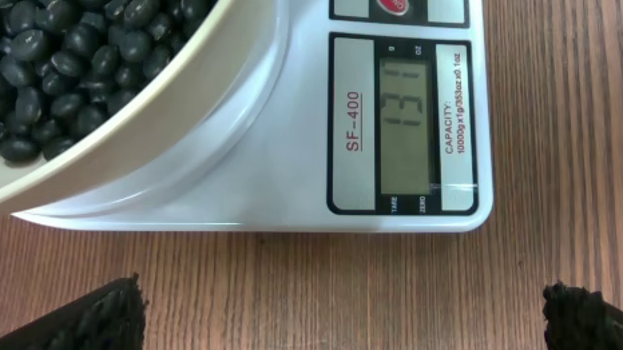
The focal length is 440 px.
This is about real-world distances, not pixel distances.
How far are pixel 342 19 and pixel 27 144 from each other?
11.1cm

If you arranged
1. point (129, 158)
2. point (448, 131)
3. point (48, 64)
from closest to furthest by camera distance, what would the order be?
point (129, 158), point (48, 64), point (448, 131)

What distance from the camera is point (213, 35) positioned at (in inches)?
3.12

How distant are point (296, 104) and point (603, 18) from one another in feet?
0.466

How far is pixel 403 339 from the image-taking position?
16.7 centimetres

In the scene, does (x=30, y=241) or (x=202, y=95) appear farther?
(x=30, y=241)

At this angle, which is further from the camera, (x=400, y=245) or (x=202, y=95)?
(x=400, y=245)

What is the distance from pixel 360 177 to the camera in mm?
155

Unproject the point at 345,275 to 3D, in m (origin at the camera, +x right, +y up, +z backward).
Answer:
(0.014, -0.039, -0.172)

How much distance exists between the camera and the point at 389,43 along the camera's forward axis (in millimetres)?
161

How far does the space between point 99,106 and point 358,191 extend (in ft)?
0.283

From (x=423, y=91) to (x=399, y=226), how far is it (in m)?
0.051

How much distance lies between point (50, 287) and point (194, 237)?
0.059 meters

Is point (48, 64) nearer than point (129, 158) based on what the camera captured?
No

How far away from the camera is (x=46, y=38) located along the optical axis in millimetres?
129

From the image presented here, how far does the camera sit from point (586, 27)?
17.5 centimetres

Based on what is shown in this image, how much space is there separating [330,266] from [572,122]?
117 millimetres

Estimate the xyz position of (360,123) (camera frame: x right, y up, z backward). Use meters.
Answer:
(0.018, 0.019, -0.157)

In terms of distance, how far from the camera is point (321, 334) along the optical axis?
17.0cm

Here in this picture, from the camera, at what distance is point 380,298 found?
0.170 metres

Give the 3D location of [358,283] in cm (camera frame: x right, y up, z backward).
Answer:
(1.9, -4.2, -17.1)

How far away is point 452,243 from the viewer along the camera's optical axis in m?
0.170

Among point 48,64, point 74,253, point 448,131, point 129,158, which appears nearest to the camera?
point 129,158
